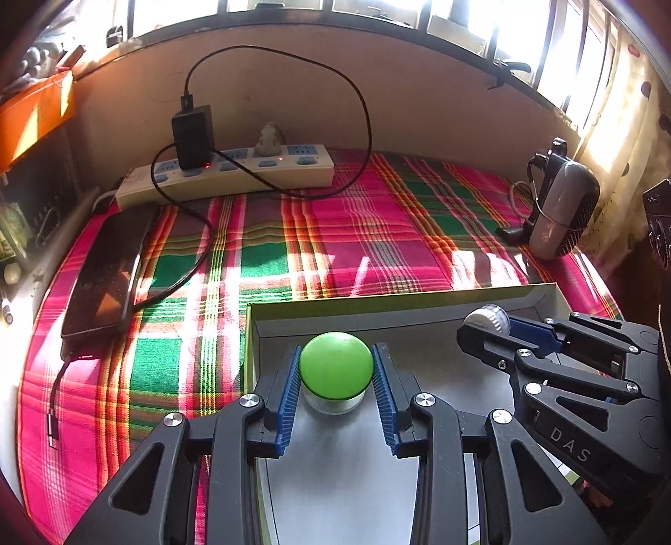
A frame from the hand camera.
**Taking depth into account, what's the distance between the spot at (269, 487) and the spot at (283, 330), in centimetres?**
8.7 centimeters.

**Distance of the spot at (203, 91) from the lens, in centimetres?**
23.6 centimeters.

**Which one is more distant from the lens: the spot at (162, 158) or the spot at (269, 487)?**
The spot at (162, 158).

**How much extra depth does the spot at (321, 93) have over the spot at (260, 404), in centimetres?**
20.5 centimeters.

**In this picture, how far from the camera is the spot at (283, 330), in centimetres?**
14.2 centimeters.

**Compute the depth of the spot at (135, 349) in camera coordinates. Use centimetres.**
12.8 centimeters.

